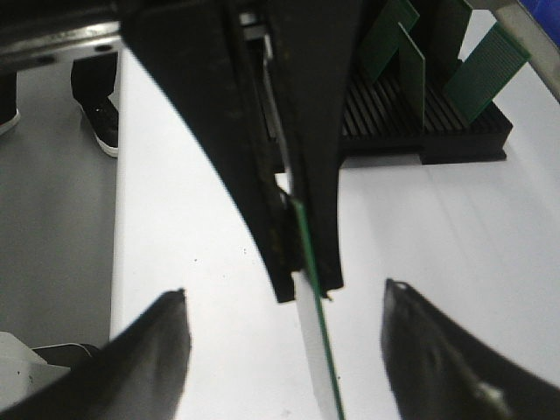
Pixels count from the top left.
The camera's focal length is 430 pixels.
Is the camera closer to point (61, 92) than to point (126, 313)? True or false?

False

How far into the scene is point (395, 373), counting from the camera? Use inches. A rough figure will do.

4

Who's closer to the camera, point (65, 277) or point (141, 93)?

point (141, 93)

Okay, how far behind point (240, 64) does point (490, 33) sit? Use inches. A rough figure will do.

12

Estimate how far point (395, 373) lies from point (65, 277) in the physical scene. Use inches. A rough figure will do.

47

